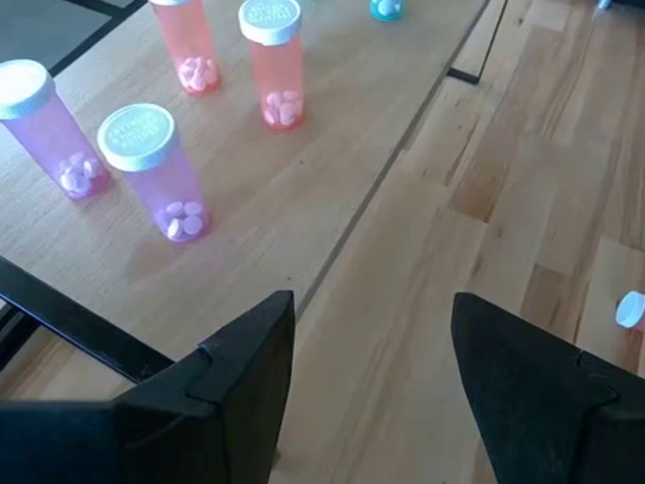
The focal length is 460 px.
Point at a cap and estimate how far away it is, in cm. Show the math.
Position in the image: (271, 9)
Endpoints: (239, 19), (300, 19)
Apparent span = 300 - 239 = 61 px
True span: about 2.6 cm
Depth = focal length * true span / apparent span = 460 * 2.6 / 61 = 19.6 cm
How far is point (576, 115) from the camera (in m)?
0.446
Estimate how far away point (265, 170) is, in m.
0.225
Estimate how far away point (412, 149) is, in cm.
42.3
